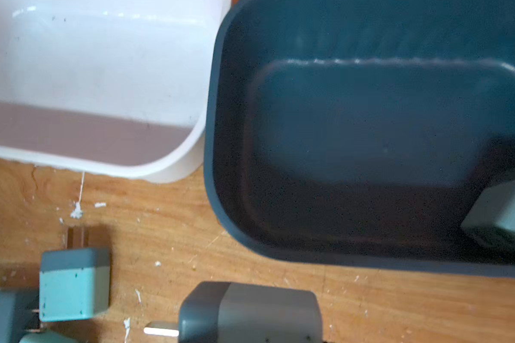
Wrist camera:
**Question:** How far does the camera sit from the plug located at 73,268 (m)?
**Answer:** The depth is 0.202 meters.

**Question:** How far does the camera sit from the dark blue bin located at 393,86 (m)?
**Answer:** The depth is 0.228 meters.

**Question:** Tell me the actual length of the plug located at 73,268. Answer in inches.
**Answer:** I'd guess 2.7 inches.

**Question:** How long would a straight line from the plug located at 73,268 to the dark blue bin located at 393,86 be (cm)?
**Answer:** Approximately 27.1 centimeters.

